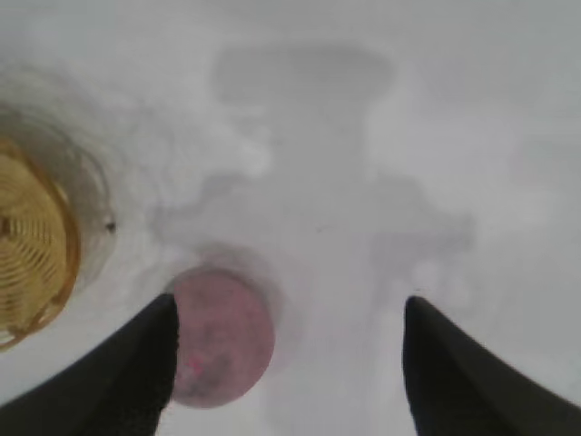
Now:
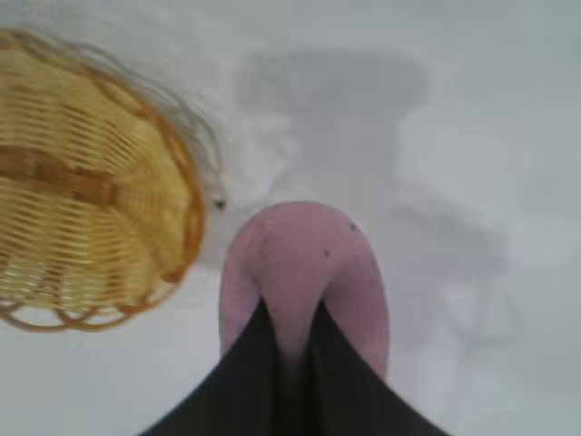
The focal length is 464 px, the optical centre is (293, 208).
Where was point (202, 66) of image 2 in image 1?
[81, 102]
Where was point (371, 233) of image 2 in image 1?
[250, 246]
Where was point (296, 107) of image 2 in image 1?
[171, 136]
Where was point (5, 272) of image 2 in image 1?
out of view
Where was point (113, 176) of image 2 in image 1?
[2, 209]
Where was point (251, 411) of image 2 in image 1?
on the gripper
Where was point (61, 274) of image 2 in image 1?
out of view
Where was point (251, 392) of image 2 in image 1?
on the gripper
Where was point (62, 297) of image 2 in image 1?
out of view
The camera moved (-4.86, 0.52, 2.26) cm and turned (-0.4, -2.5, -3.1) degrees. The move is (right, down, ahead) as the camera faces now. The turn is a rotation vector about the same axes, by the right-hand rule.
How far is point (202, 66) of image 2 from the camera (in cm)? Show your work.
In image 1: (81, 102)
Lens distortion: small
With the camera's turn undone = (81, 102) rotated by (0.4, 2.5, 3.1) degrees = (111, 90)
Disparity in x = 111 - 202 = -91 px
Pixels from centre = 111 - 293 = -182 px
Depth = (focal length * move right - pixels from centre * move ahead) / disparity = (464 * (-4.86) - (-182) * 2.26) / (-91) = (-2255.04 - (-411.32)) / (-91) = -1843.72 / (-91) = 20.3 cm
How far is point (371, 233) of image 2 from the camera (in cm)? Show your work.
In image 1: (250, 246)
Lens distortion: small
With the camera's turn undone = (250, 246) rotated by (0.4, 2.5, 3.1) degrees = (268, 241)
Disparity in x = 268 - 371 = -103 px
Pixels from centre = 268 - 293 = -25 px
Depth = (focal length * move right - pixels from centre * move ahead) / disparity = (464 * (-4.86) - (-25) * 2.26) / (-103) = (-2255.04 - (-56.5)) / (-103) = -2198.54 / (-103) = 21.3 cm
